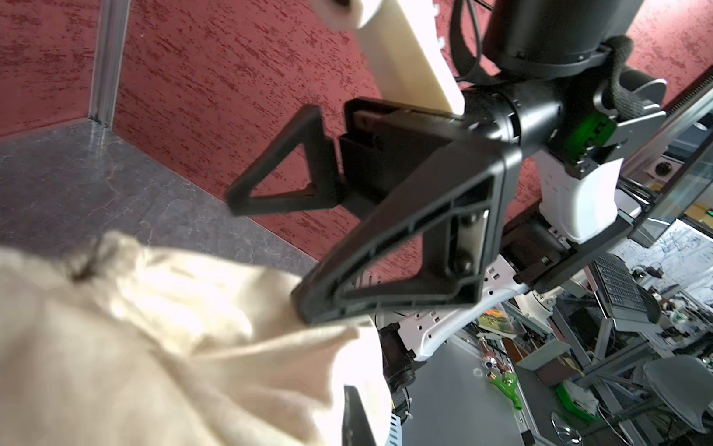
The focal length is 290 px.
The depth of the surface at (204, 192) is 0.677 meters.
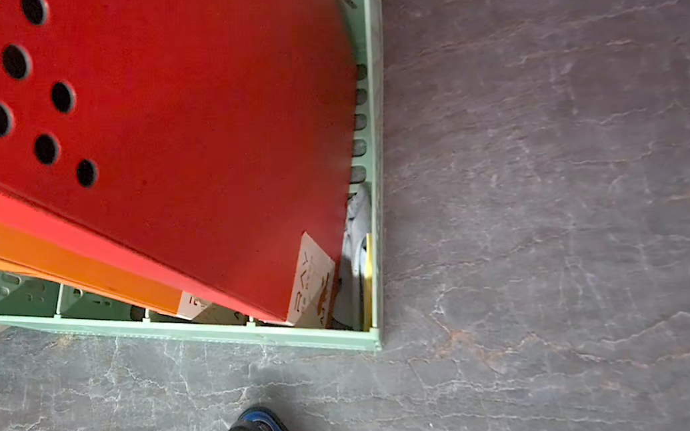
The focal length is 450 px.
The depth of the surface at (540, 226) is 0.385 meters.
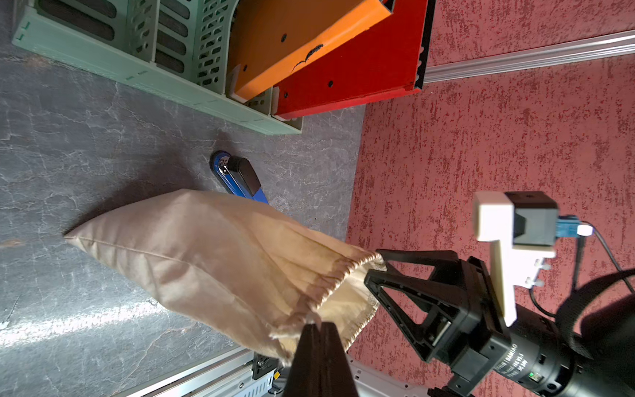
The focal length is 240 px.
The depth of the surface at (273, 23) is 0.263 meters.
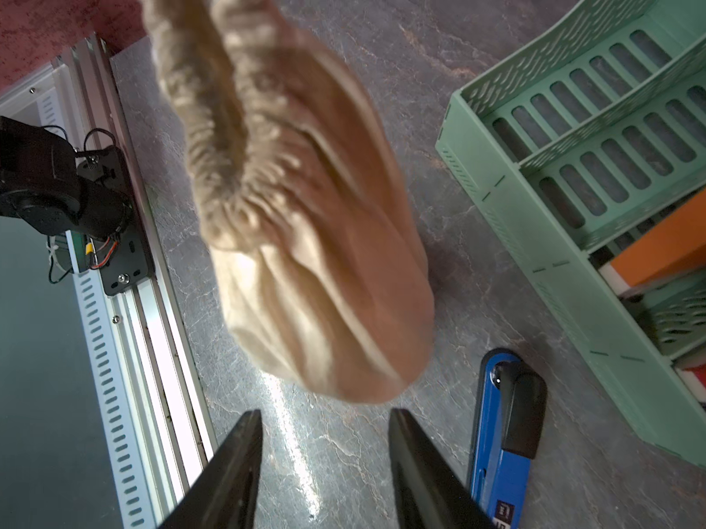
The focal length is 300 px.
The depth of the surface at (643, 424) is 0.284 meters.
